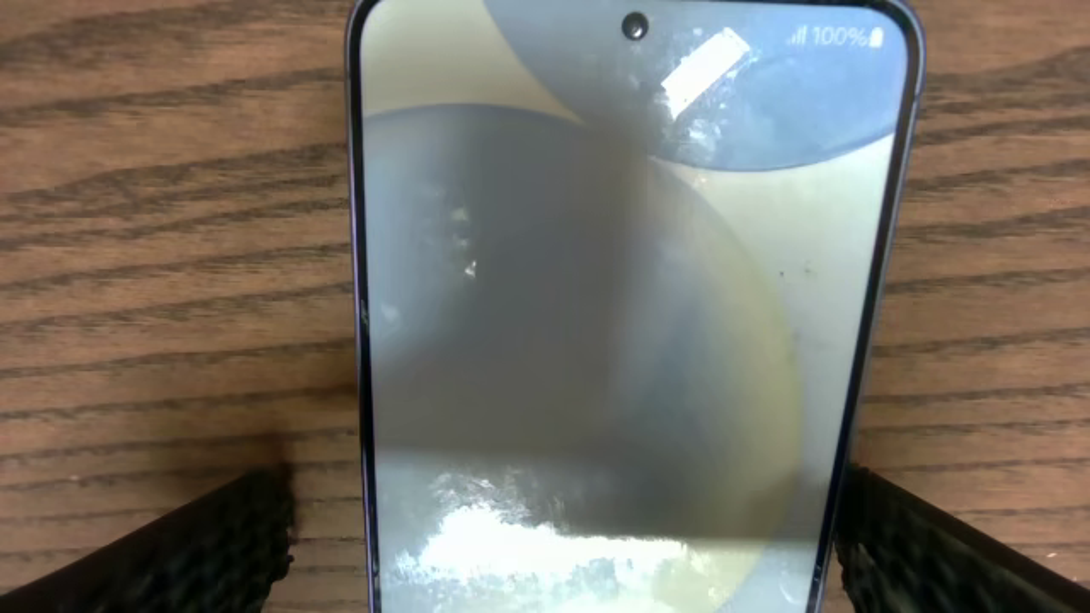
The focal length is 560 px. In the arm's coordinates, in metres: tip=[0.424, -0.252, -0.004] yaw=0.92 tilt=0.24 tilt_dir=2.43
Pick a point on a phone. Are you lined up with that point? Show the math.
Phone: at (631, 155)
Where the gripper would land: (541, 503)
Gap right in the image ~ 0.011 m
Gap up in the image ~ 0.058 m
Image right, in the arm's axes = (cos(yaw), sin(yaw)) = (cos(0.92), sin(0.92)) = (0.606, 0.796)
Image up, in the arm's axes = (-sin(yaw), cos(yaw)) = (-0.796, 0.606)
Move = gap right * image right + gap up * image up = 0.011 * (0.606, 0.796) + 0.058 * (-0.796, 0.606) = (-0.040, 0.044) m
Target = tip + move = (0.424, -0.252) + (-0.040, 0.044) = (0.384, -0.208) m
Distance to move = sqrt((-0.040)**2 + 0.044**2) = 0.059 m
Lined up (within 0.02 m)? 0.059 >= 0.02, so no
